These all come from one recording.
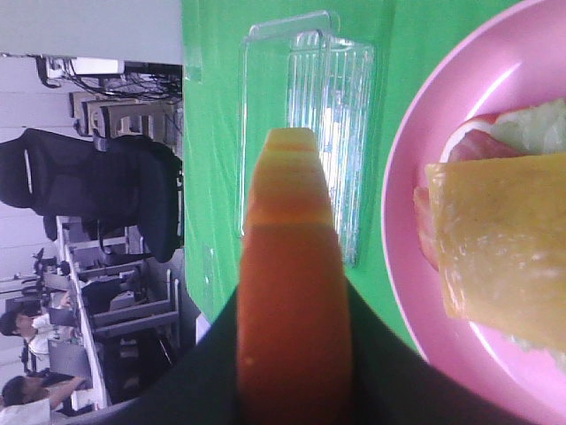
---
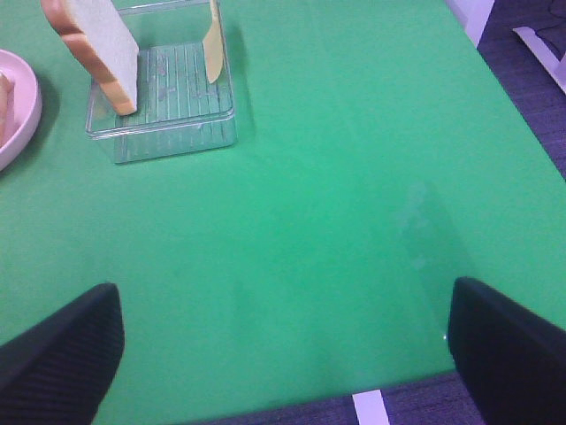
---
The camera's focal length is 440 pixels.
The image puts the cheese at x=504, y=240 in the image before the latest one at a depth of 20 centimetres.
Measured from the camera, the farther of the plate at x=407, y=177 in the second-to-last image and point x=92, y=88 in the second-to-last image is point x=92, y=88 in the second-to-last image.
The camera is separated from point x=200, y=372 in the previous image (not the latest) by 8 centimetres.
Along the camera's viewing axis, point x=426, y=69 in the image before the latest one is 28 centimetres out.
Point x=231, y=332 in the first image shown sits 9 centimetres from the camera.
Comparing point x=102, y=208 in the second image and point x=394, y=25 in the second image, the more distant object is point x=394, y=25 in the second image.
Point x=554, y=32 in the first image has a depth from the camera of 20 centimetres.
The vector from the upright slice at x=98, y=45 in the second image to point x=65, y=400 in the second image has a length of 38 centimetres.
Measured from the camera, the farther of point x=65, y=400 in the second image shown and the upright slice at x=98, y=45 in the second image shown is the upright slice at x=98, y=45 in the second image shown.
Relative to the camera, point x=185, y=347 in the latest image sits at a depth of 32 centimetres.
